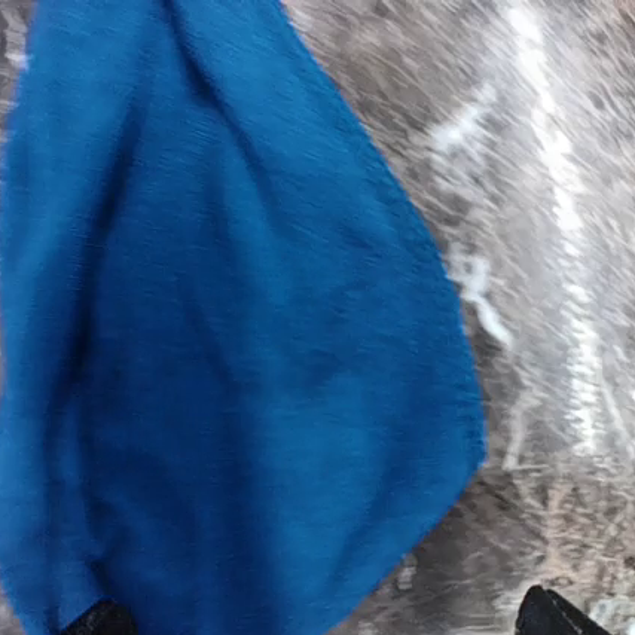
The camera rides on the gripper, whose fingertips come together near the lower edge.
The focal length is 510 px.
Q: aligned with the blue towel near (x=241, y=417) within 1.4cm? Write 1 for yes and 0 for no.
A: 0
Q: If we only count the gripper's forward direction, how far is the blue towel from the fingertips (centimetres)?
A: About 6.4cm along the axis.
